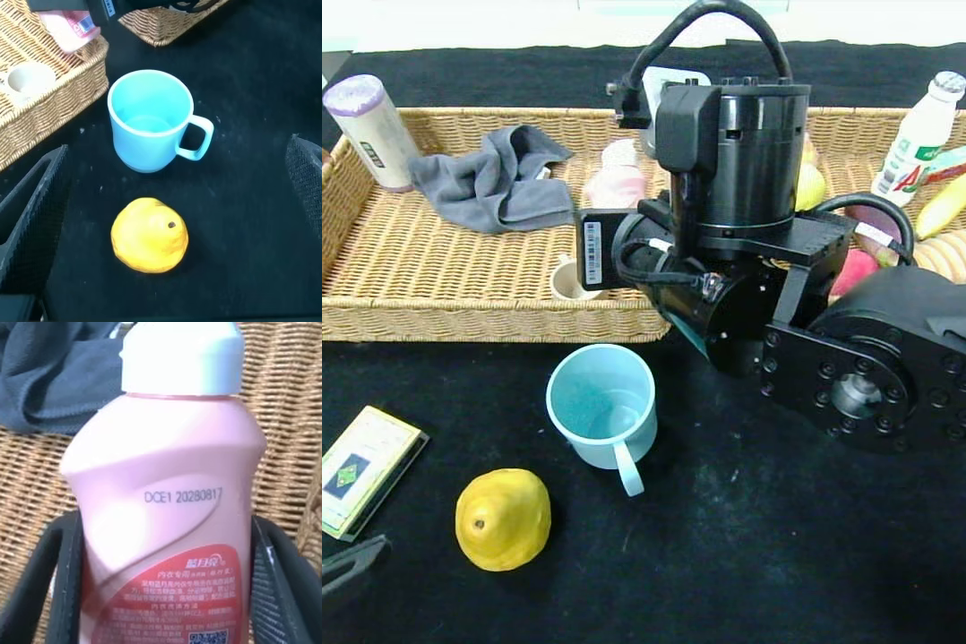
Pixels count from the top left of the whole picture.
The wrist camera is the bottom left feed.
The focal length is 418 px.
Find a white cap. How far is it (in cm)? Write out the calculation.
Pixel: (182, 356)
Opposite edges: (122, 353), (242, 353)
Apparent size = 242 - 122 = 120 px
Real size: about 2.8 cm
Depth = focal length * real size / apparent size = 418 * 2.8 / 120 = 9.8 cm
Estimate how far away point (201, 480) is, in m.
0.10
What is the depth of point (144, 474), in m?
0.09
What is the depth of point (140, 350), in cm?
9.4
